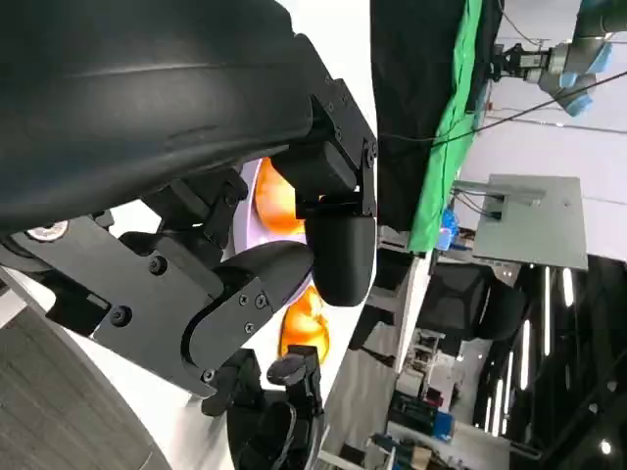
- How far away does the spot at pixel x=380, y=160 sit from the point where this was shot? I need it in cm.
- Depth: 97.7 cm.
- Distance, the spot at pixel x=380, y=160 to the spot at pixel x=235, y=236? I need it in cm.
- Just about 73.5 cm.
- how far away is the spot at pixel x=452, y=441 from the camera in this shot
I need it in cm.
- I'd estimate 536.7 cm.
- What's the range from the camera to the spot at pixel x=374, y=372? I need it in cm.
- 473.5 cm, roughly.
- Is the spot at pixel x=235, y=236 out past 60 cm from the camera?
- no
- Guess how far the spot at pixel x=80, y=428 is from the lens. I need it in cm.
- I'd estimate 113.0 cm.
